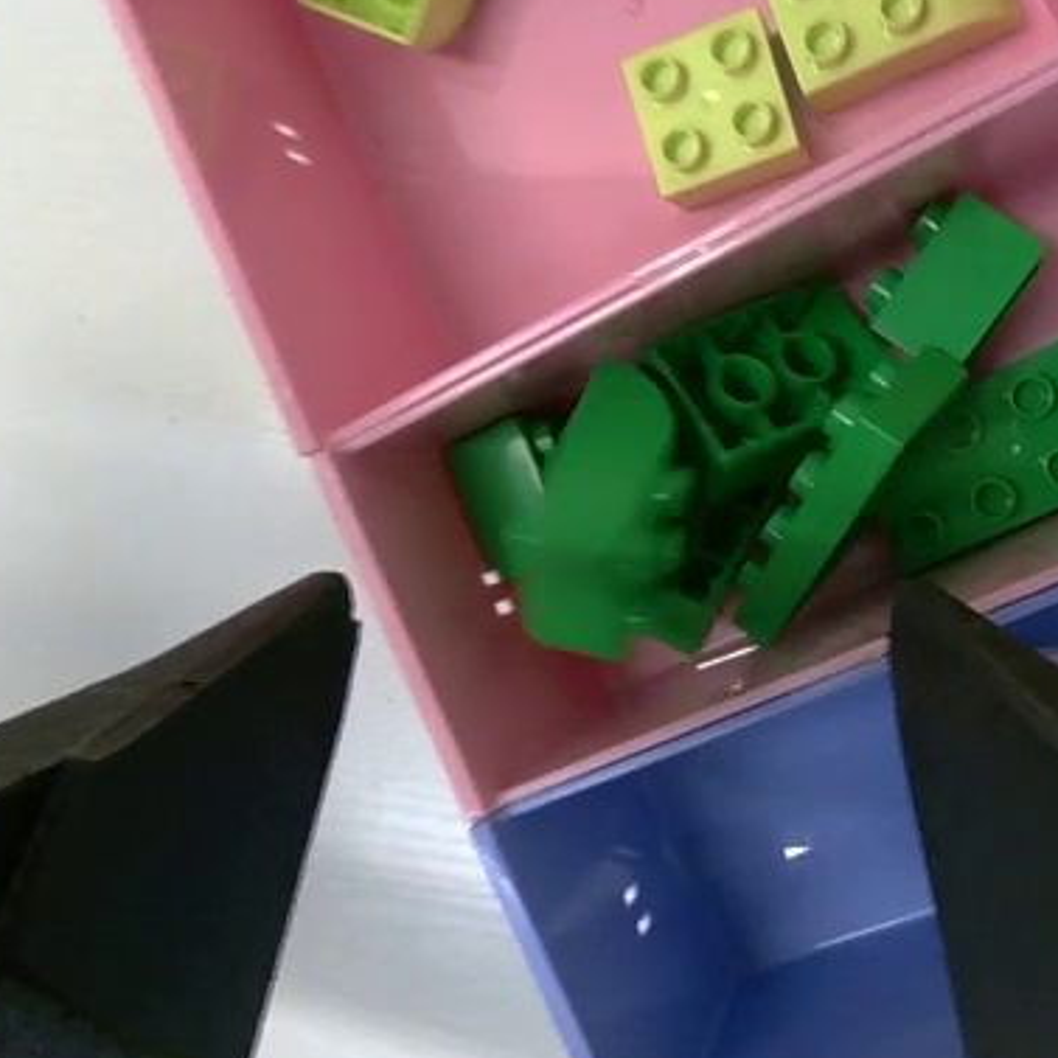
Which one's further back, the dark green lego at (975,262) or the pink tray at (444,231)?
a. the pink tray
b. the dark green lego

a.

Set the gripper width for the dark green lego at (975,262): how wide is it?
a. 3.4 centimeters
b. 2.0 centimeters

b.

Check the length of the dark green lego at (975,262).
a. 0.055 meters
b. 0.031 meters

b.

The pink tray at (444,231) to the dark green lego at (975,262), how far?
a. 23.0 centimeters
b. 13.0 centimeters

b.

